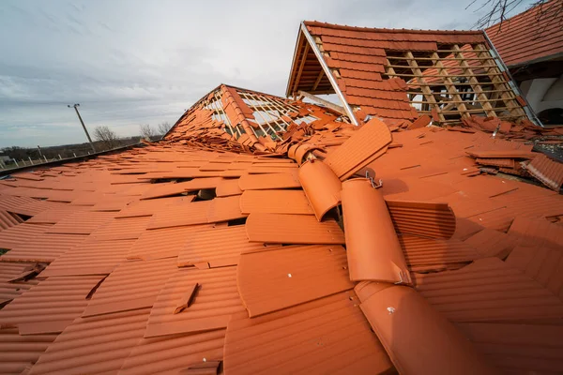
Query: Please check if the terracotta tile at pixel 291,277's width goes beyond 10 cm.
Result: yes
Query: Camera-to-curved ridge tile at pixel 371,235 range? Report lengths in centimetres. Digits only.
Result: 68.2
